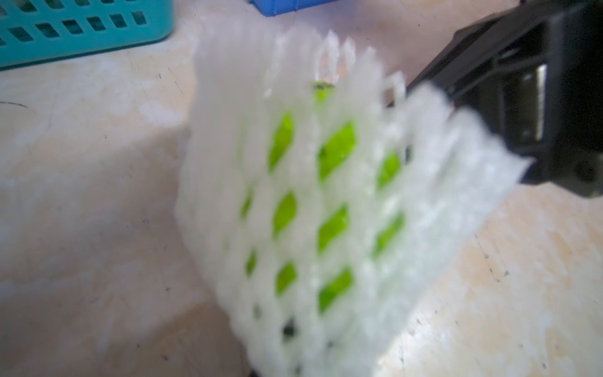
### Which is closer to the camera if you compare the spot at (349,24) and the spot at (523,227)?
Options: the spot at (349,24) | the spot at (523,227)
the spot at (523,227)

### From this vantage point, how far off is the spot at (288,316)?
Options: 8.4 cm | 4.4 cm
4.4 cm

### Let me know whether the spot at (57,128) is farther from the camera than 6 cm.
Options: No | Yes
Yes

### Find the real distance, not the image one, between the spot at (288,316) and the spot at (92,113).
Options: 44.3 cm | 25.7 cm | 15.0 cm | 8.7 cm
15.0 cm

